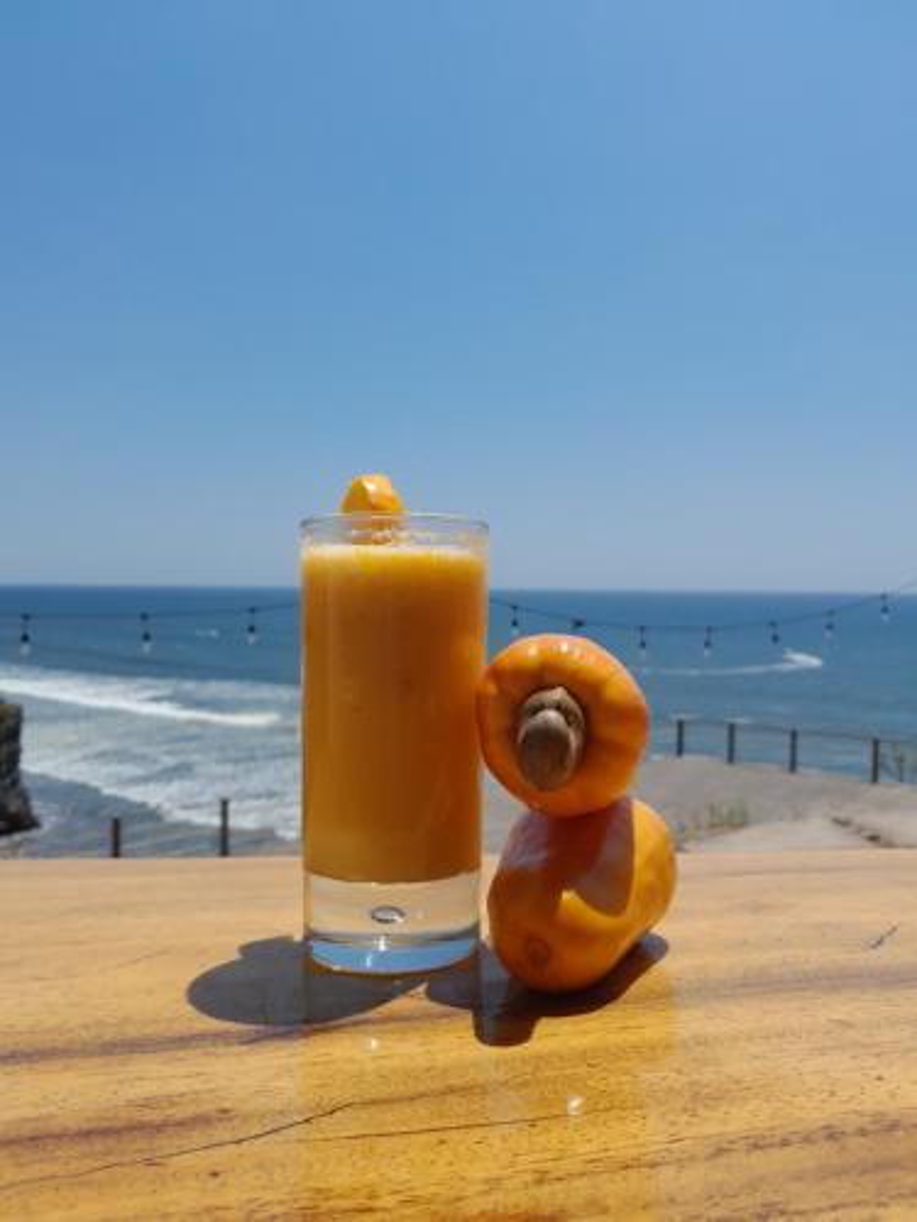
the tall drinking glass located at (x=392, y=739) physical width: 5.8 centimetres
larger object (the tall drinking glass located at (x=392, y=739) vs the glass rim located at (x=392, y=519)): The tall drinking glass
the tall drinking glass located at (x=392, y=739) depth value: 55.2 centimetres
